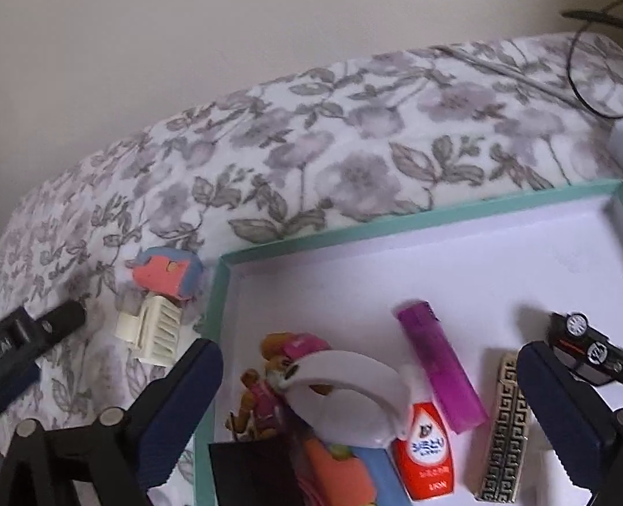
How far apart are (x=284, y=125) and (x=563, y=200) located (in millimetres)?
284

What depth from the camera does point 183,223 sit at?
13.42 inches

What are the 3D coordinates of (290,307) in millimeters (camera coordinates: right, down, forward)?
(-15, 38, 244)

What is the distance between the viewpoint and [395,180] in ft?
0.884

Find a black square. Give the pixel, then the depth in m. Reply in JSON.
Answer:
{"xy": [257, 486], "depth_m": 0.144}

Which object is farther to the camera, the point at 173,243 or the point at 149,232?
the point at 149,232

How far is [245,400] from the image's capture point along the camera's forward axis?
7.54 inches

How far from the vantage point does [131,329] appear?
0.254m

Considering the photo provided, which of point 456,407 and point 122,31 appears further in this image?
point 122,31

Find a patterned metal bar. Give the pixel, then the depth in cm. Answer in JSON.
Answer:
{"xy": [506, 432], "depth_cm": 14.0}

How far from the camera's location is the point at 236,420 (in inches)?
7.39

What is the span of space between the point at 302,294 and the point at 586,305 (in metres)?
0.188

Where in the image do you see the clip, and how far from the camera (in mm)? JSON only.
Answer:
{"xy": [152, 328], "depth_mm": 250}

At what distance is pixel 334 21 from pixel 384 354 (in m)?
0.384

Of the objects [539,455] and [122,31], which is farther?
[122,31]

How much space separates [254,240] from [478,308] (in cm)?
17.9

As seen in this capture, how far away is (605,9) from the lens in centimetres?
26.8

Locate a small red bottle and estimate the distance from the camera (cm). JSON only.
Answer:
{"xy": [426, 456], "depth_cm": 14.6}

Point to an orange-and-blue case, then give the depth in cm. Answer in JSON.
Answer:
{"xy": [360, 489], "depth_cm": 14.8}

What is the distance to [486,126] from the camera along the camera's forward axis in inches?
10.37

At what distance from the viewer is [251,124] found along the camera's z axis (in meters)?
0.391

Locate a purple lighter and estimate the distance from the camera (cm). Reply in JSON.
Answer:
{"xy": [440, 364], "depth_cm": 17.7}

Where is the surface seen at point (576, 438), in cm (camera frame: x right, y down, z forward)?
(6.0, 4.6, 5.7)
